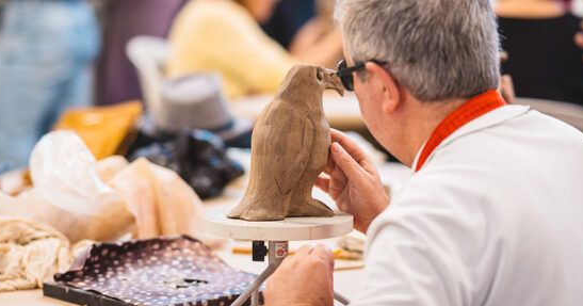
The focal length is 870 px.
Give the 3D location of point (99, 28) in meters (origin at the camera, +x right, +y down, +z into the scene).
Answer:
(-1.36, -0.89, 6.23)

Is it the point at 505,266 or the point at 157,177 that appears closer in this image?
the point at 505,266

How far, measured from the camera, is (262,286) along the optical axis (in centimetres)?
176

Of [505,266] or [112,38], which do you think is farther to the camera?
[112,38]

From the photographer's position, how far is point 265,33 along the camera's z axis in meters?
5.48

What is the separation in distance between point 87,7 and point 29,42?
44 cm

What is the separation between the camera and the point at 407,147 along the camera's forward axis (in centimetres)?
140

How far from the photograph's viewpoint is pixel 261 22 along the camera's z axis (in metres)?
5.47

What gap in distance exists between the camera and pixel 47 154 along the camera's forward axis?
2.06 meters

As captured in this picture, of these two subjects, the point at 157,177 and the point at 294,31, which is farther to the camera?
the point at 294,31

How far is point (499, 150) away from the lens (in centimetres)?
126

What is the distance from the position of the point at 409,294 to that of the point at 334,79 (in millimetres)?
562

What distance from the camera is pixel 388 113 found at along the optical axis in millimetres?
1378

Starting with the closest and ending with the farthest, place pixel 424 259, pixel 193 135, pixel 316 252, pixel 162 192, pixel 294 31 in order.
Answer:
pixel 424 259 < pixel 316 252 < pixel 162 192 < pixel 193 135 < pixel 294 31

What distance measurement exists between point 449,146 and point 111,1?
17.4 ft

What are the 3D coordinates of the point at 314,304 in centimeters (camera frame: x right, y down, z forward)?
(4, 23, 136)

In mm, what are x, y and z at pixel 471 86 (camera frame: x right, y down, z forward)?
(274, -101, 1316)

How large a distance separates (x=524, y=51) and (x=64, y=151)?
1832 mm

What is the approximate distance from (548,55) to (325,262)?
2.06m

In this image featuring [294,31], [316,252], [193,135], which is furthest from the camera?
[294,31]

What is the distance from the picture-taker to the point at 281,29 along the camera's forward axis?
5.52 m

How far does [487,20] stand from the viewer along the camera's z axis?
132 centimetres

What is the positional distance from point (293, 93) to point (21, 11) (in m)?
3.87
